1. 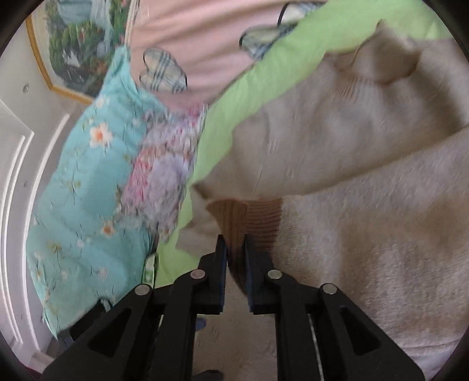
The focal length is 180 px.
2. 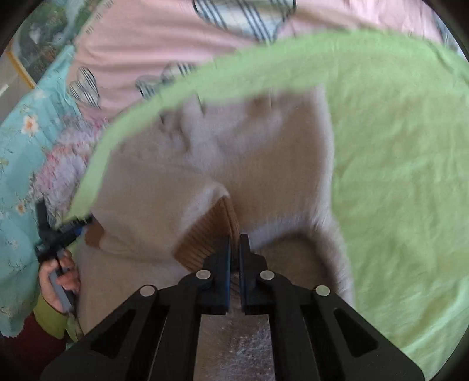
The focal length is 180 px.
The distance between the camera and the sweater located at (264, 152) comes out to 18.3 centimeters.
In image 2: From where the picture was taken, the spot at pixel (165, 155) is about 27.8 centimeters away.
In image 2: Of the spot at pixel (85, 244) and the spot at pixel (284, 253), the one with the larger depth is the spot at pixel (85, 244).
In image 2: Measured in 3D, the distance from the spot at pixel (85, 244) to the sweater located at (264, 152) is 41.0 centimeters.
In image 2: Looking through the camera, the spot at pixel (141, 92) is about 44.2 centimeters away.
